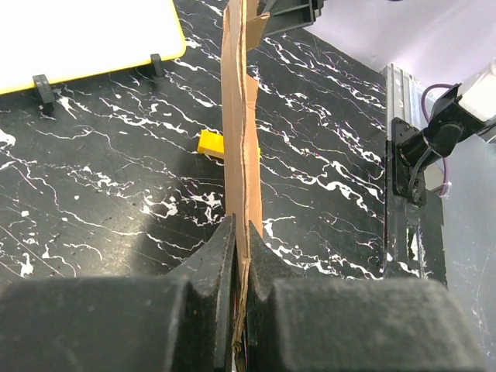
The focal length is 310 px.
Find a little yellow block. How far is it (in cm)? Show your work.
Pixel: (211, 143)
Endpoints: (209, 155), (215, 133)
Span in the image = sqrt((215 - 209)^2 + (155 - 133)^2) = 23 px
Actual span ≈ 3.3 cm
Distance from the camera = focal length * actual span / span in the image = 310 * 3.3 / 23 = 44.5 cm
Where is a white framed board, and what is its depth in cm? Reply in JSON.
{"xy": [64, 40], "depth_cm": 35.4}
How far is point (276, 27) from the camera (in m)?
0.390
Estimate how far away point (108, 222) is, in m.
0.329
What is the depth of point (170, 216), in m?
0.359
